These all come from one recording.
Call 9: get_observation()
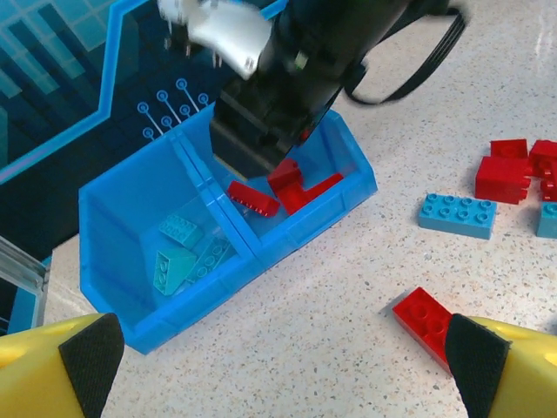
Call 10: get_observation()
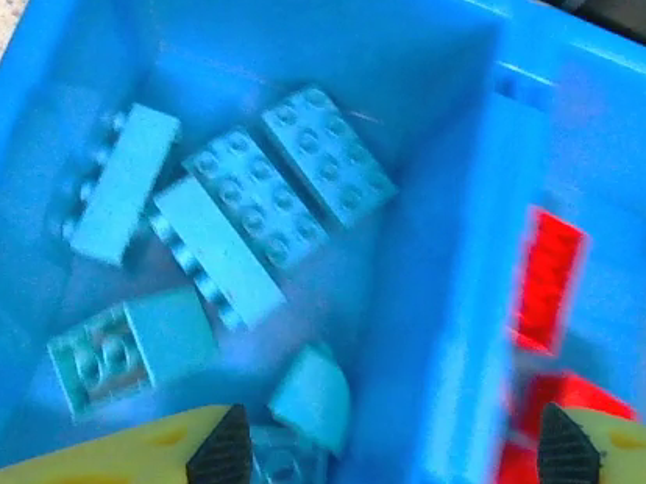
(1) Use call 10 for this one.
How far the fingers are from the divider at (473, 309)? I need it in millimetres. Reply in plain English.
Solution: The distance separating the divider at (473, 309) from the fingertips is 97 millimetres.
